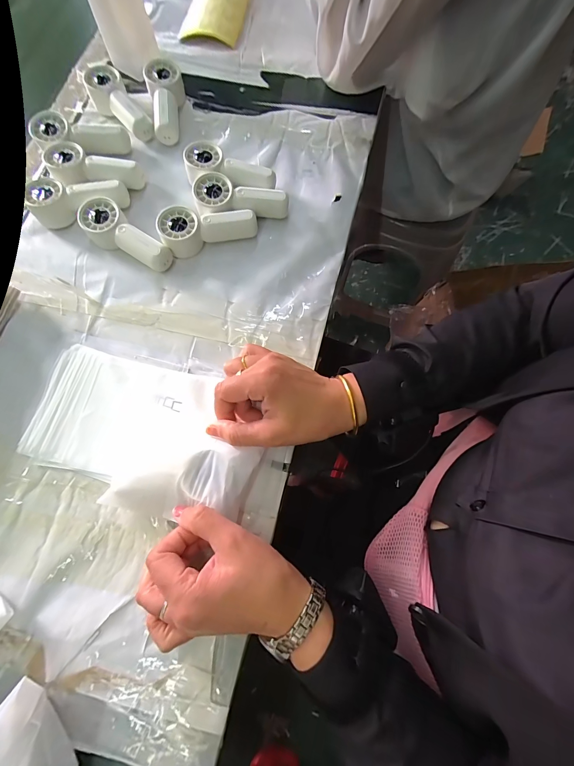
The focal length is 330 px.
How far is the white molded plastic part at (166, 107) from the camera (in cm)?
43.0
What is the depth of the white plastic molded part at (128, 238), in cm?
37.7
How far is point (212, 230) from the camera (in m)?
0.367
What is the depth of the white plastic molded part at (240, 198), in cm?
39.1
